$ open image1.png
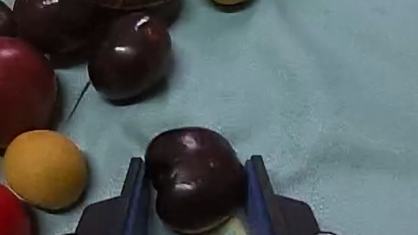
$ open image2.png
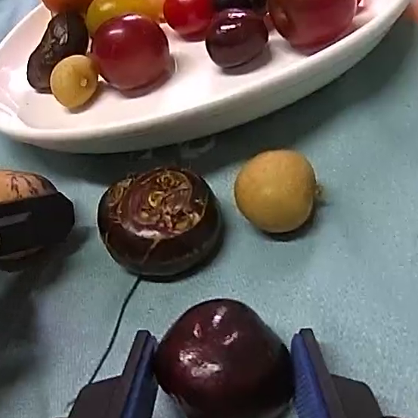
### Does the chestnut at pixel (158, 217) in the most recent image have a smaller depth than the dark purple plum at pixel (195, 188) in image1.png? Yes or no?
no

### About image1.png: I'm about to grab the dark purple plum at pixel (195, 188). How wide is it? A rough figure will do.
1 in

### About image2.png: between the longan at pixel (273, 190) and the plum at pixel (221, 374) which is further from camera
the longan

